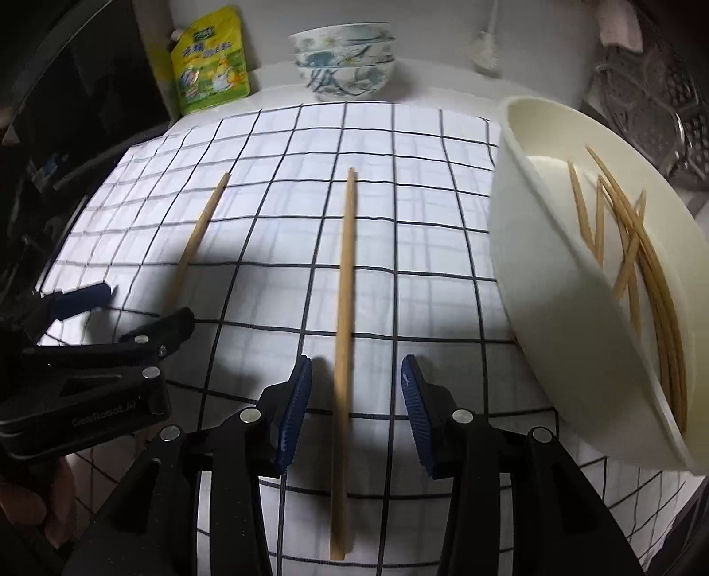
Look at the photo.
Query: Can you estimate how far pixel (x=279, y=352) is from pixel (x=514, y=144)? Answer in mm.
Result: The distance is about 146 mm.
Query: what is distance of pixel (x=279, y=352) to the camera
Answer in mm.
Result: Approximately 132 mm.
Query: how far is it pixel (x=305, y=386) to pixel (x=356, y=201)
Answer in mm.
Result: I get 128 mm.
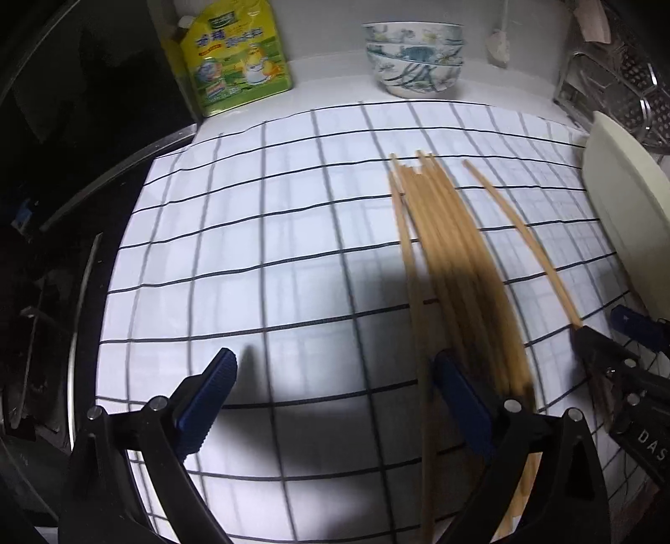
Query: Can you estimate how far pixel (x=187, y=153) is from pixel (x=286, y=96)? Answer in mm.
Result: The distance is about 155 mm.
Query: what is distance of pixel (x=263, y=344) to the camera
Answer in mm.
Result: Approximately 127 mm.
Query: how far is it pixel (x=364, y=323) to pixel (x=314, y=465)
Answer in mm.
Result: I get 76 mm.
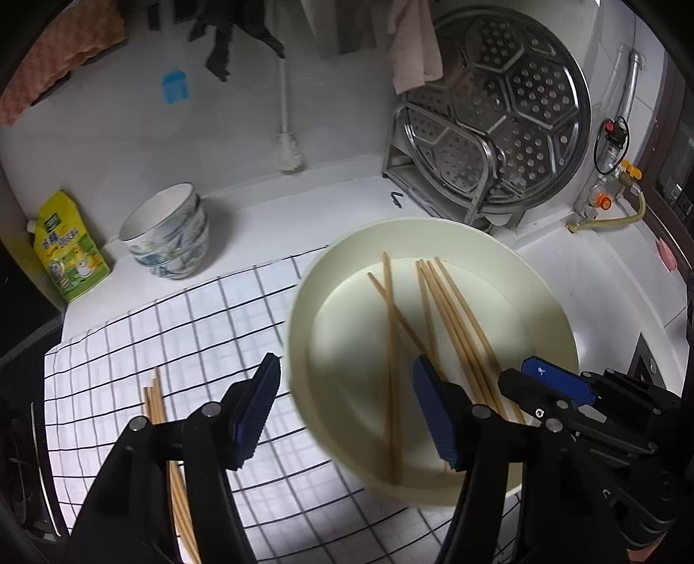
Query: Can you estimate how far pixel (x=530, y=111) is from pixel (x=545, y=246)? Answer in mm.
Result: The distance is about 301 mm.
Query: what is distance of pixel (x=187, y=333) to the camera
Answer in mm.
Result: Approximately 272 mm.
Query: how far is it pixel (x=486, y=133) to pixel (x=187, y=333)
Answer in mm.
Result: I get 454 mm.
